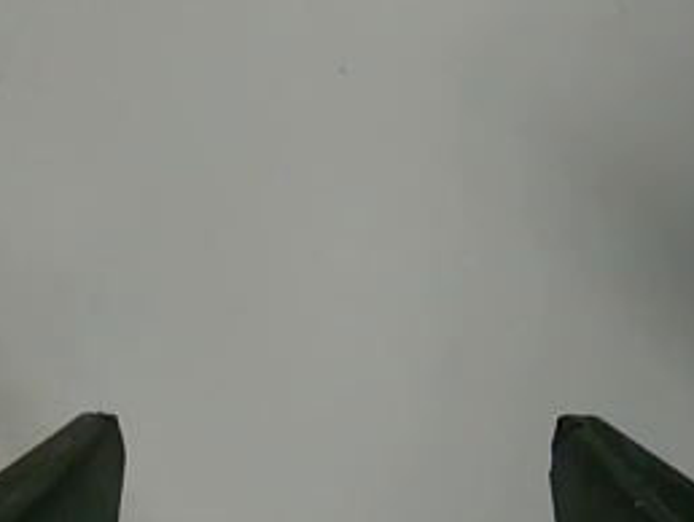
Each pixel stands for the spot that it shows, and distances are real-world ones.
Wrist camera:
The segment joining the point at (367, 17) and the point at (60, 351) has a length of 25.7 centimetres.
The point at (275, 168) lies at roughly 38.8 centimetres from the camera.
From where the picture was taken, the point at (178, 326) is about 44.6 centimetres away.
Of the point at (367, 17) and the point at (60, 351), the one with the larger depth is the point at (60, 351).
